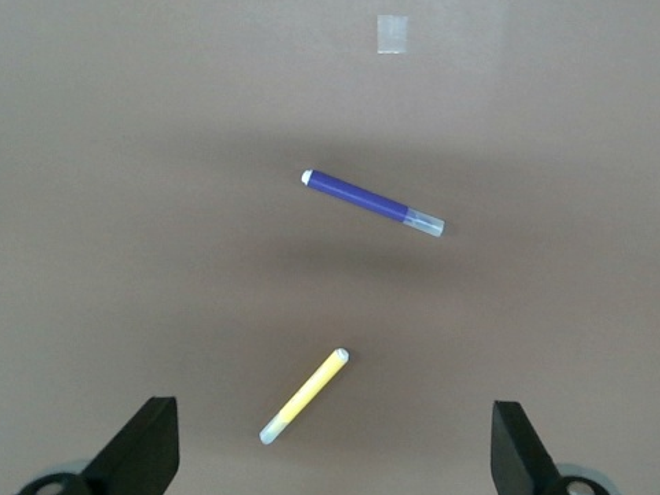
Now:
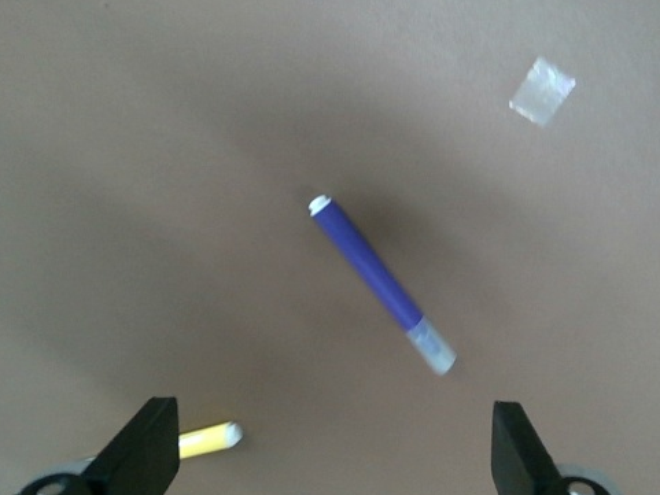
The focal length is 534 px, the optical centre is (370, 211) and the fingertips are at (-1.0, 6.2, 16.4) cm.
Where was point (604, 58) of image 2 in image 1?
out of view
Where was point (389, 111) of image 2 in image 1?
[313, 98]
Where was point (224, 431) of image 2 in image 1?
[337, 354]
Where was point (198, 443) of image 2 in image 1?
[325, 372]
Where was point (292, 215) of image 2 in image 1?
[296, 193]
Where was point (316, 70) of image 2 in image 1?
[258, 100]
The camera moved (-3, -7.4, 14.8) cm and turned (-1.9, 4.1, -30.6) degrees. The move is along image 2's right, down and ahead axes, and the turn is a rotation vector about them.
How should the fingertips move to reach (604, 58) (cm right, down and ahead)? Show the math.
Match in image 1: out of view, so can't triangulate
Depth by eye ≈ 28.1 cm
Right of the camera ≈ 12.4 cm
Down from the camera ≈ -8.2 cm
Offset = (right, down, depth) - fingertips = (12.4, -8.2, 28.1) - (-1.0, 6.2, 16.4) = (13.4, -14.4, 11.7) cm
Between the fingers? no
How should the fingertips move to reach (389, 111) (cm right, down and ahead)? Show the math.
Match in image 1: (313, 98)
Lens distortion: small
With the camera's turn undone = (313, 98) rotated by (1.9, -4.1, 30.6) degrees = (347, 56)
Shift in y = 56 - 111 = -55 px
Pixels from centre = 56 - 211 = -155 px
Depth = (focal length · move down - pixels from centre · move ahead) / shift = (534 · (-7.4) - (-155) · 14.8) / (-55) = (-3951.6 - (-2294)) / (-55) = -1657.6 / (-55) = 30.1 cm
Right of the camera = (x - centre x) · depth / focal length = (389 - 370) · 30.1 / 534 = 1.1 cm
Down from the camera = (y - centre y) · depth / focal length = (111 - 211) · 30.1 / 534 = -5.6 cm
Offset = (right, down, depth) - fingertips = (1.1, -5.6, 30.1) - (-1.0, 6.2, 16.4) = (2.1, -11.8, 13.7) cm
Between the fingers? no
